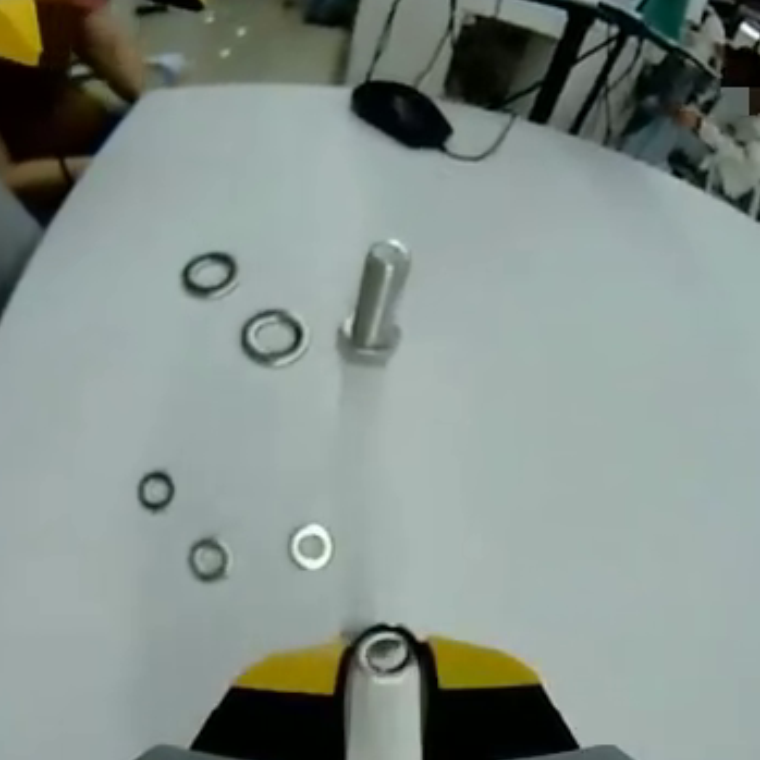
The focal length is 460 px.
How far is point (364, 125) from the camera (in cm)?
35.1
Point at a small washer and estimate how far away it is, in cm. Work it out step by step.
Pixel: (271, 321)
Opposite edges: (242, 338), (308, 338)
Apparent size = 308 - 242 = 66 px
True size ≈ 3.5 cm
Depth = focal length × true size / apparent size = 460 × 3.5 / 66 = 24.4 cm
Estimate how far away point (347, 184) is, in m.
0.305
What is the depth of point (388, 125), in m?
0.337
